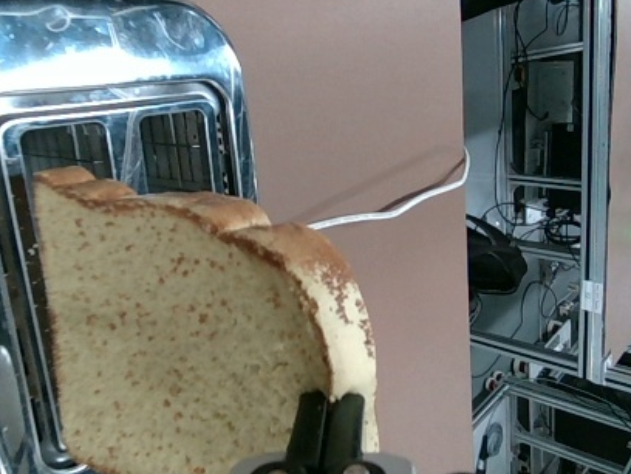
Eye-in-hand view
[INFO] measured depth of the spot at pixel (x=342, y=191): 25.9 inches.
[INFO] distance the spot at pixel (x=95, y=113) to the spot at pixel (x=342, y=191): 16.3 inches.
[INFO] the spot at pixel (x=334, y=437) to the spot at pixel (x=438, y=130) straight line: 26.8 inches.
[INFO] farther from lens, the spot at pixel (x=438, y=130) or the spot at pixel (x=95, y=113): The spot at pixel (x=438, y=130).
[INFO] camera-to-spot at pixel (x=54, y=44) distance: 9.6 inches.
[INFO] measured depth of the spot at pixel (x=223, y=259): 6.6 inches.
